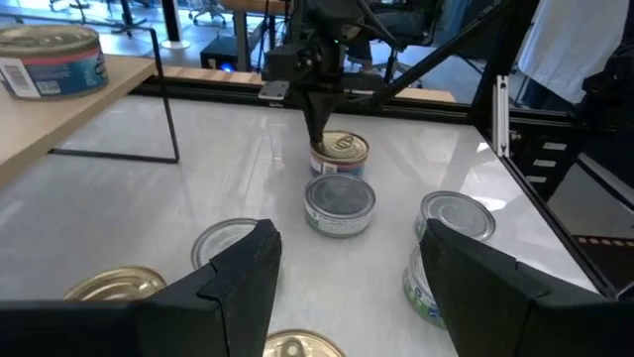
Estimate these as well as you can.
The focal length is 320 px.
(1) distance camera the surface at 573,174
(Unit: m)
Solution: About 2.169 m.
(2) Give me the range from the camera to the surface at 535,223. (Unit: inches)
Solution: It's about 16.8 in away.
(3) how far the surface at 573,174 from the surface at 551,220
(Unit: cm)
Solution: Close to 223.8 cm.
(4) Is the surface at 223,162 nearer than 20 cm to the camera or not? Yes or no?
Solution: no
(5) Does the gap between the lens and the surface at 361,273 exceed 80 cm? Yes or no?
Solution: no
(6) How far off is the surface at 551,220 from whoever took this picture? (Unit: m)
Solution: It's about 0.435 m away.
